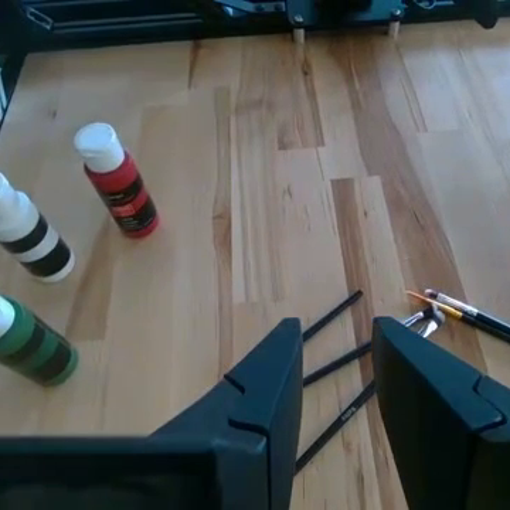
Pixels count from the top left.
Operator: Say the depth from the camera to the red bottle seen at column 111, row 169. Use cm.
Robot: 31.4 centimeters
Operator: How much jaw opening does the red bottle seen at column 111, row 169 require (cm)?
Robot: 3.2 centimeters
